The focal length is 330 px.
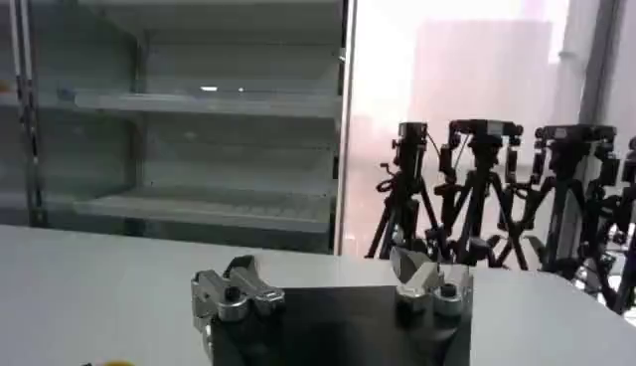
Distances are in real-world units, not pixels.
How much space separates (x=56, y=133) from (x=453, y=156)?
1344 millimetres

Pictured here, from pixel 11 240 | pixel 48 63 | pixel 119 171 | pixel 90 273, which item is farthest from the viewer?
pixel 119 171

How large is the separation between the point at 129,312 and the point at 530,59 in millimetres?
1745

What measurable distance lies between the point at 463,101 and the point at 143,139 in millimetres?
1454

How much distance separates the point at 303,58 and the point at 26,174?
105.0cm

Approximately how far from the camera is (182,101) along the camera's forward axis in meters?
1.048

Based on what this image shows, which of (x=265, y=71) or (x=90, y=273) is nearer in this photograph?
(x=90, y=273)

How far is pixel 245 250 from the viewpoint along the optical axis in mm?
608

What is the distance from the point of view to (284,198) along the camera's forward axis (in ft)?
4.416

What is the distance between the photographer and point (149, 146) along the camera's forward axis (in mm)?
1464

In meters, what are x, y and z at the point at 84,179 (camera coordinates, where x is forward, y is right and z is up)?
(1.204, -0.876, 0.036)

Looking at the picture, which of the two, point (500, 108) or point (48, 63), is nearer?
point (48, 63)

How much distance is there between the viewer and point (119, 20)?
1273 millimetres

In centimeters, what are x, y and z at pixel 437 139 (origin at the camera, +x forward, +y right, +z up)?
(150.6, 53.1, 22.6)

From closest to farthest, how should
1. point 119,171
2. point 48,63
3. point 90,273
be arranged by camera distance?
point 90,273
point 48,63
point 119,171

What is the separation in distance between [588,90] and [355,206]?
1.171m

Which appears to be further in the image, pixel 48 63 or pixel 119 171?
pixel 119 171

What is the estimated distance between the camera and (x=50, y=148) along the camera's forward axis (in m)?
1.059

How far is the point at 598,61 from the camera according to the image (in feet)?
4.684

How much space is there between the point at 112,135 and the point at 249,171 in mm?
565

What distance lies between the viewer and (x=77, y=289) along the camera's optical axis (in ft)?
1.412

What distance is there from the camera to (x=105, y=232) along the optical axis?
4.313 feet

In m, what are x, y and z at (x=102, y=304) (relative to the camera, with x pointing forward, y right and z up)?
(0.398, -0.268, -0.141)
